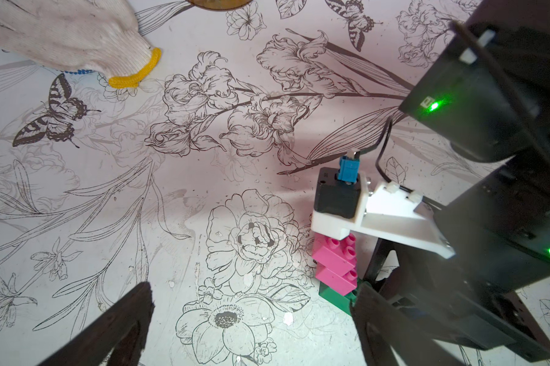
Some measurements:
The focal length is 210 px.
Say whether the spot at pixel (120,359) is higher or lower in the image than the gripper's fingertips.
lower

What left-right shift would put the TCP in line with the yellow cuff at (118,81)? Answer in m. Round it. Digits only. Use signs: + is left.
0.15

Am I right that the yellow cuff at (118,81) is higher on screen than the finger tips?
yes

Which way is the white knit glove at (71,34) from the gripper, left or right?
left

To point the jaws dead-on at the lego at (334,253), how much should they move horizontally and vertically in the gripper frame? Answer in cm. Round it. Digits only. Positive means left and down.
(-7, 5)

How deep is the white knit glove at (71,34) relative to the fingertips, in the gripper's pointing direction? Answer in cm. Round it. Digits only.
23

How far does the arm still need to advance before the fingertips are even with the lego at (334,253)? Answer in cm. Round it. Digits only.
7

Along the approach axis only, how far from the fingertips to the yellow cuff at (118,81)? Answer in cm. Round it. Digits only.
18

